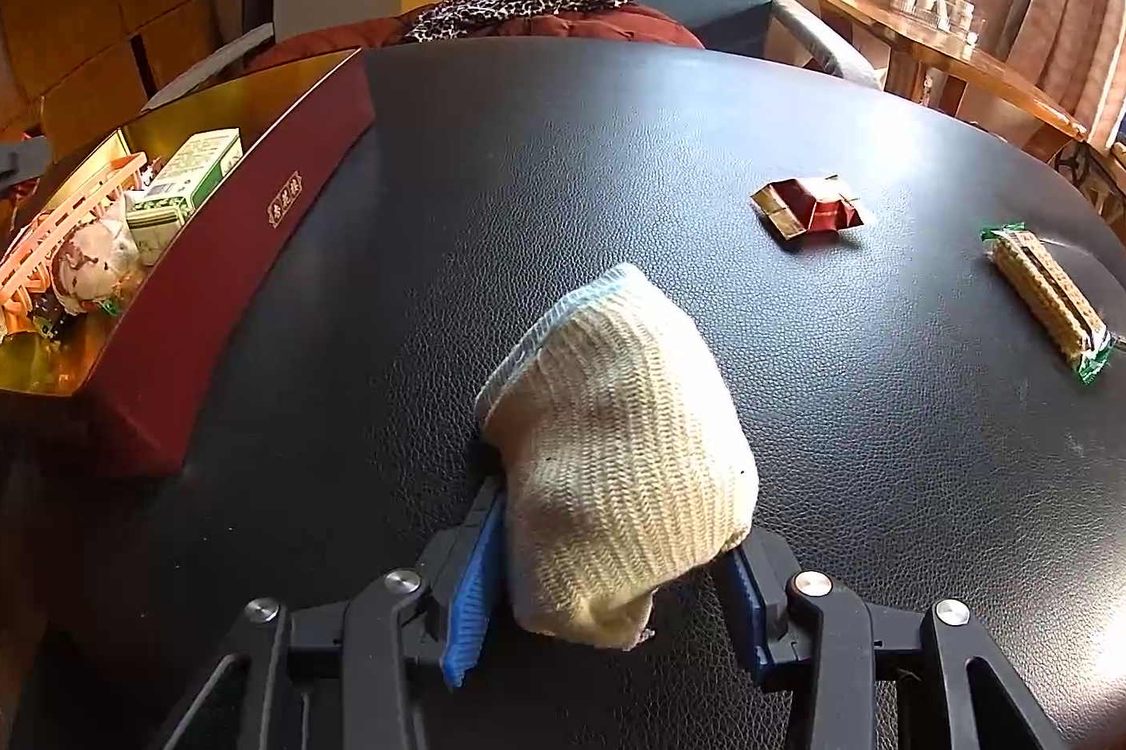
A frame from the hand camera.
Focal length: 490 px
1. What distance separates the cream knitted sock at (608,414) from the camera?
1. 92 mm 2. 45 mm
1. 92 mm
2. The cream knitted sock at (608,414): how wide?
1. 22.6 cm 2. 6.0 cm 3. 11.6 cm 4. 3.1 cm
2. 6.0 cm
